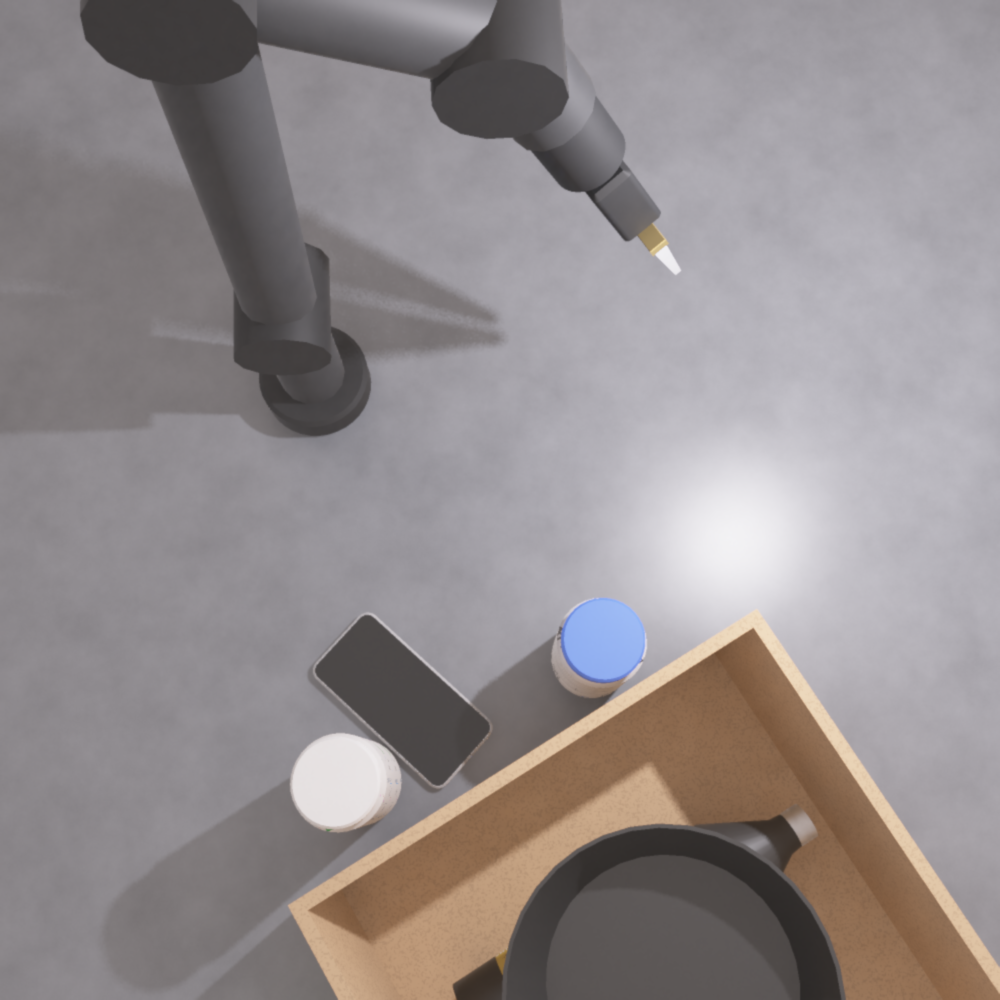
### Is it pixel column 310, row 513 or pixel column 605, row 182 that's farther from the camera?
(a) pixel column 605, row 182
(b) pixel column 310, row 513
(b) pixel column 310, row 513

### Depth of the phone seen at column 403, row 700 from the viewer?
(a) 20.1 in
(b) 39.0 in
(b) 39.0 in

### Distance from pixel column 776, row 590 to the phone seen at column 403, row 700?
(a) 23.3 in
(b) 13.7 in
(b) 13.7 in

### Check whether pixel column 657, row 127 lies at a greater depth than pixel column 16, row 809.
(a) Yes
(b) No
(a) Yes

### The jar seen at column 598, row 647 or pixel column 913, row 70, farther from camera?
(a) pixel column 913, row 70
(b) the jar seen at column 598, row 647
(a) pixel column 913, row 70

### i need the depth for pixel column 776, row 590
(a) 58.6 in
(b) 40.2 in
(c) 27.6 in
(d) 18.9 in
(b) 40.2 in

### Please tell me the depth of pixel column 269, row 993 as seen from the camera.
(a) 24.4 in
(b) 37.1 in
(b) 37.1 in

